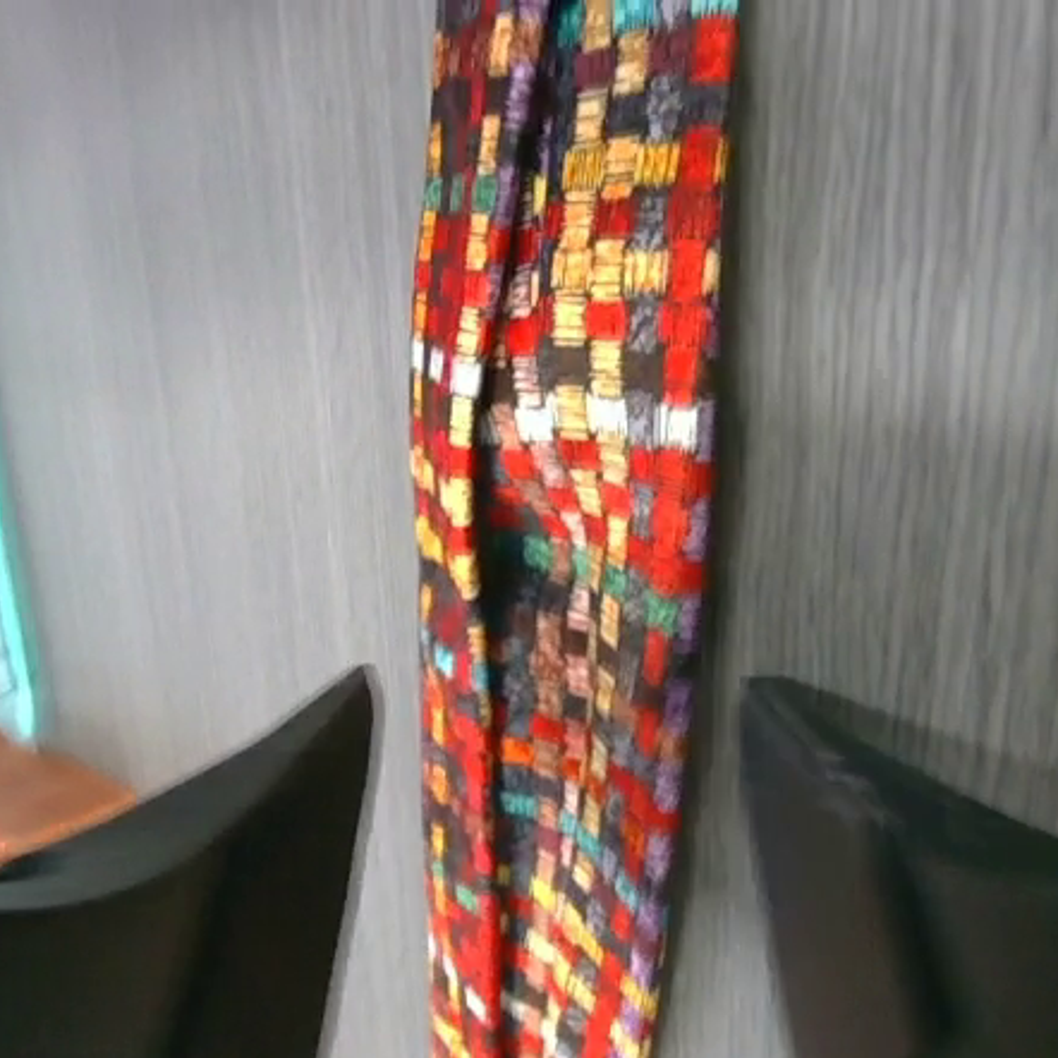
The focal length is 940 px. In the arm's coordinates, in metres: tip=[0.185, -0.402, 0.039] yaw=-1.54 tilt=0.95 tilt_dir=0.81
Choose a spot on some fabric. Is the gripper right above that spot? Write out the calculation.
Fabric: pixel (568, 250)
Spot straight below the gripper: (621, 674)
Offset right in the picture ≈ -0.008 m
Offset up in the picture ≈ 0.068 m
Picture right, in the arm's axes = (cos(yaw), sin(yaw)) = (cos(-1.54), sin(-1.54)) = (0.031, -1.000)
Picture up, in the arm's axes = (-sin(yaw), cos(yaw)) = (1.000, 0.031)
Move = offset right * picture right + offset up * picture up = -0.008 * (0.031, -1.000) + 0.068 * (1.000, 0.031) = (0.068, 0.010) m
Goal = tip + move = (0.185, -0.402) + (0.068, 0.010) = (0.253, -0.392) m
Distance to move = sqrt(0.068^2 + 0.010^2) = 0.069 m
Lined up (within 0.02 m)? 0.069 >= 0.02, so no
